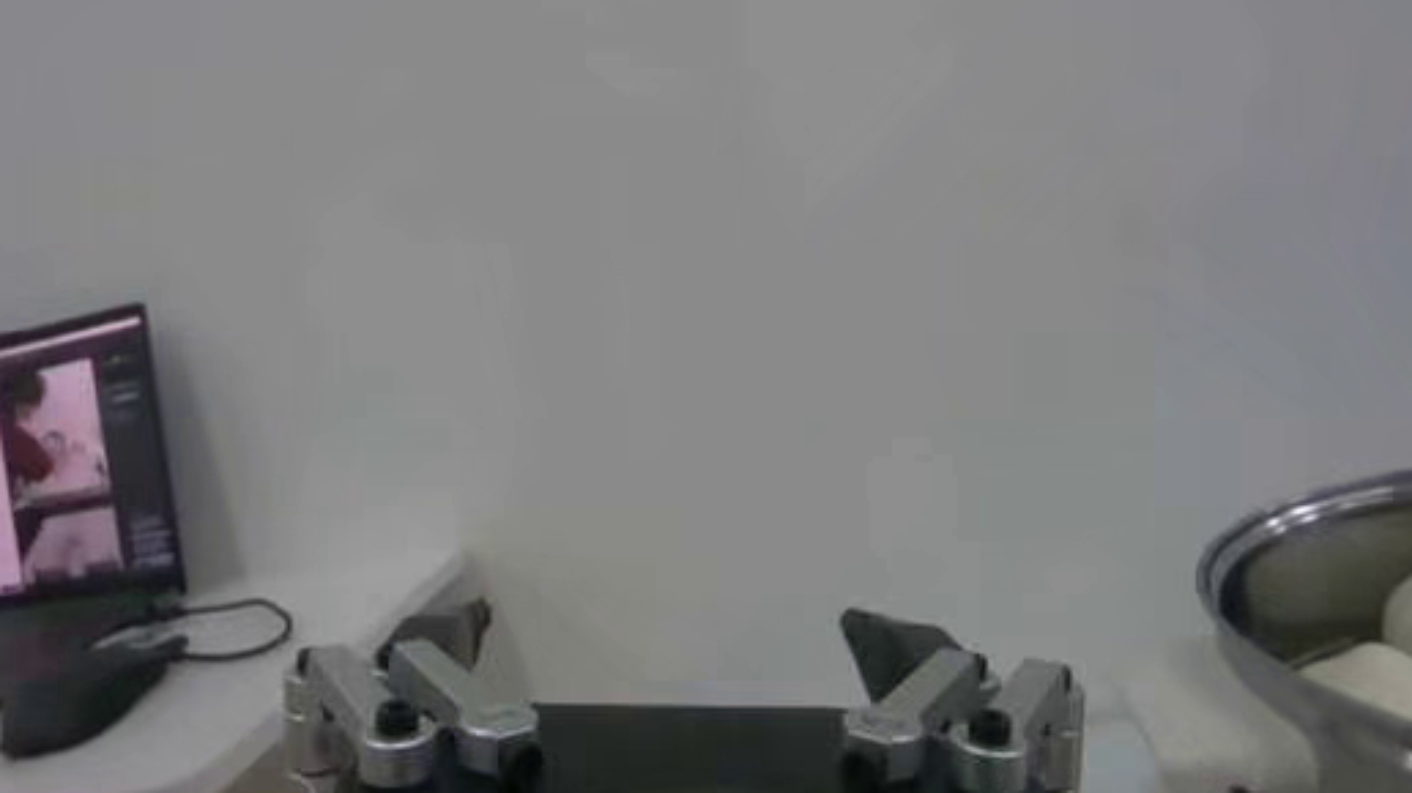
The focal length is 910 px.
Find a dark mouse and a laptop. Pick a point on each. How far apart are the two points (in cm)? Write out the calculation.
Dark mouse: at (67, 706), depth ≈ 50.5 cm
Laptop: at (12, 493), depth ≈ 81.2 cm
Difference in the image plane ≈ 25.9 cm
Depth difference = 81.2 − 50.5 = 30.7 cm
Straight-line distance = √(difference in the image plane² + depth difference²) = √(25.9² + 30.7²) = 40.2 cm
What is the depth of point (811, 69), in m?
0.66
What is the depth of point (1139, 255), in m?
0.63
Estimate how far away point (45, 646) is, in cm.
66.5
